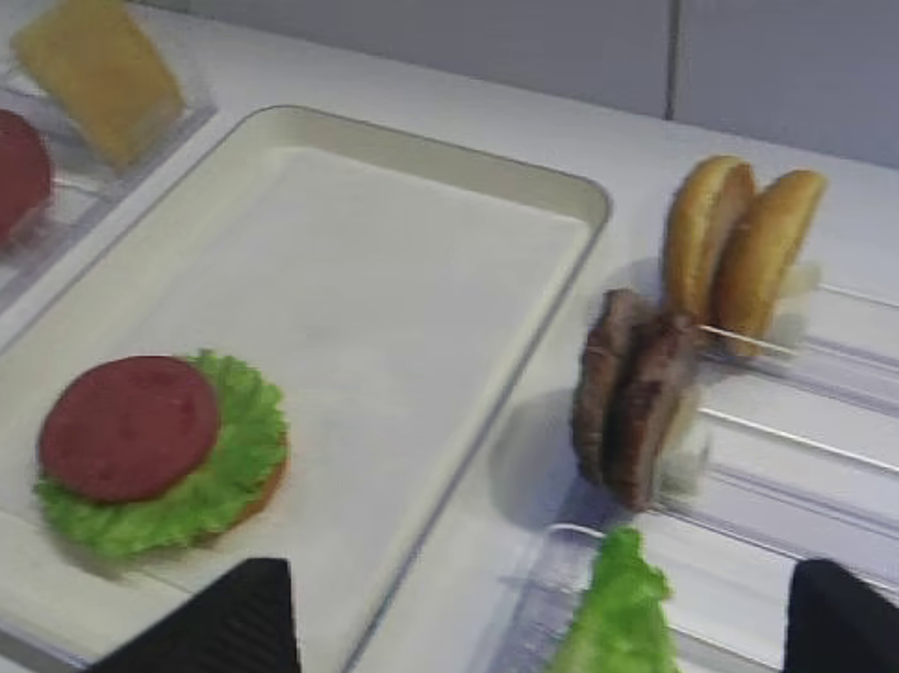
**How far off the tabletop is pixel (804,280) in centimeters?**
It's 5.8 cm up.

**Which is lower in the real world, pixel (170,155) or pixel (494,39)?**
Pixel (170,155) is lower.

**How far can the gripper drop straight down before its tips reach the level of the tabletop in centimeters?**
The tips are 25.7 cm up.

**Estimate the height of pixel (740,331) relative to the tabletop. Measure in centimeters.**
It's 4.8 cm up.

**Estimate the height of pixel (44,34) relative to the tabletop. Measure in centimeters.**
Its height is 8.4 cm.

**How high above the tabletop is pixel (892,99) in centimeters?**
Its height is 4.7 cm.

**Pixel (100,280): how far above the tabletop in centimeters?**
It's 1.9 cm up.

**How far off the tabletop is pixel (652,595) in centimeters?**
It's 10.2 cm up.

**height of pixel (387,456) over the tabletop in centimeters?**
It's 0.0 cm up.

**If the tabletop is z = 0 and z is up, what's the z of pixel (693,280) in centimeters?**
Its height is 6.9 cm.

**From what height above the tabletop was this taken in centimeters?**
It's 37.0 cm up.

